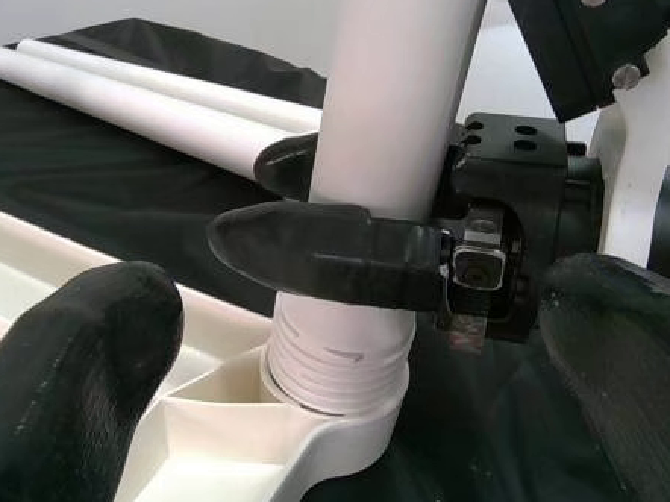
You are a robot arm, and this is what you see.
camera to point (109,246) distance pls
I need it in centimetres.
30.2
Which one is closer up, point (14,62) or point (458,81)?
point (458,81)
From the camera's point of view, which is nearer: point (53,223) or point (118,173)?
point (53,223)
